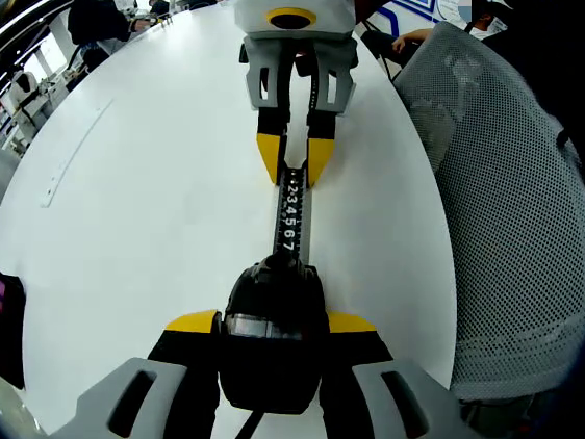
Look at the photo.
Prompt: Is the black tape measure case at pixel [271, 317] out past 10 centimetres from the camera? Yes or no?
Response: No

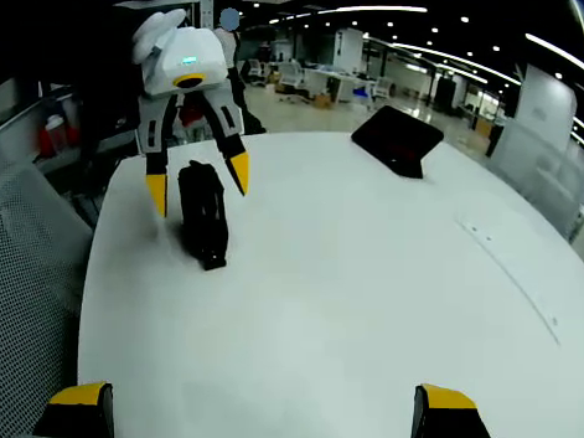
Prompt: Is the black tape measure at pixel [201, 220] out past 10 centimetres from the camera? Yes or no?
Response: Yes

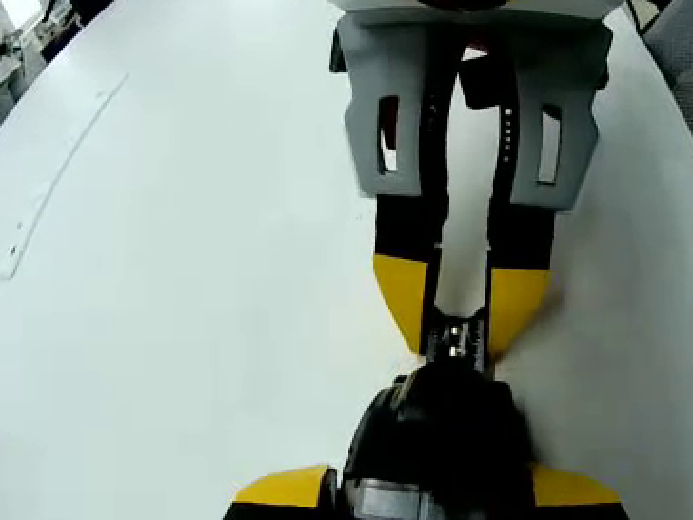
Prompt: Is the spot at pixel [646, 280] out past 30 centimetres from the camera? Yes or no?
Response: No

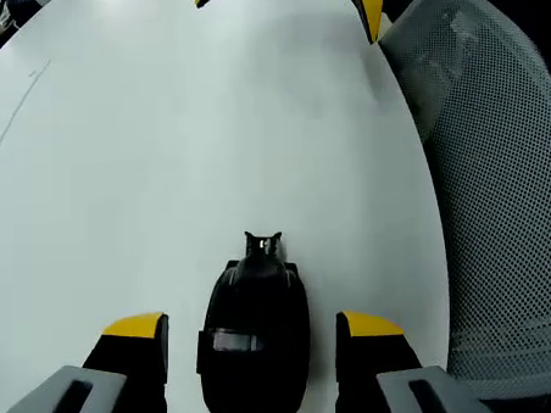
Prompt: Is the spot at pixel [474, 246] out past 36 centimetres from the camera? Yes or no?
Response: No

